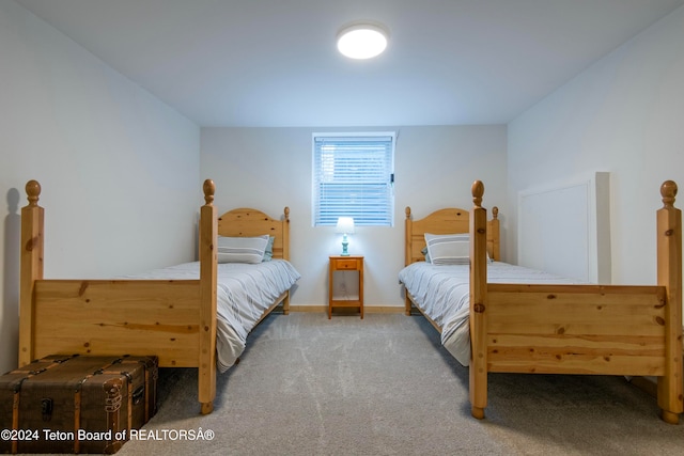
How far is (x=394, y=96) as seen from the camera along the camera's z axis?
2617 mm

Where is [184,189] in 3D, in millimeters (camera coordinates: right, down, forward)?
(-1661, -405, 3152)

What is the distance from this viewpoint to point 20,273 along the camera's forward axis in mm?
1493

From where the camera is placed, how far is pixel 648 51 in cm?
175

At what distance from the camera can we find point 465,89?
247 centimetres

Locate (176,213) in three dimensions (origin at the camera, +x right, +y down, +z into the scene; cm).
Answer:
(-166, -15, 302)

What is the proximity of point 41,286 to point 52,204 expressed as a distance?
1.75 feet

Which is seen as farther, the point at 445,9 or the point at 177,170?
the point at 177,170

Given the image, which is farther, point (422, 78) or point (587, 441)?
point (422, 78)

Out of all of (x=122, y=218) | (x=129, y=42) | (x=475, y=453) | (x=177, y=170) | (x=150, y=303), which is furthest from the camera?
(x=177, y=170)

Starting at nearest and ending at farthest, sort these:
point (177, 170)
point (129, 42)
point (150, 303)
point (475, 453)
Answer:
point (475, 453) → point (150, 303) → point (129, 42) → point (177, 170)

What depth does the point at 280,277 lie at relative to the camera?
286 centimetres

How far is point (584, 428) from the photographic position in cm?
137

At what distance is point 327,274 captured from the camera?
340 centimetres

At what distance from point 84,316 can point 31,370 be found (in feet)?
0.88

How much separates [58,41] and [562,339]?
3.18 m

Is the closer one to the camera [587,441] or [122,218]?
[587,441]

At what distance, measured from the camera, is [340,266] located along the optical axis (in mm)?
3143

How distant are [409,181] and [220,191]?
7.15 feet

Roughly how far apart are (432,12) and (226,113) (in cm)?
219

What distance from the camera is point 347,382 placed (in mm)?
1783

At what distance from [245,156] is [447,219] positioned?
7.86 feet

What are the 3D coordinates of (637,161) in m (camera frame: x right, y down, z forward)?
(1.81, -0.41, 1.83)
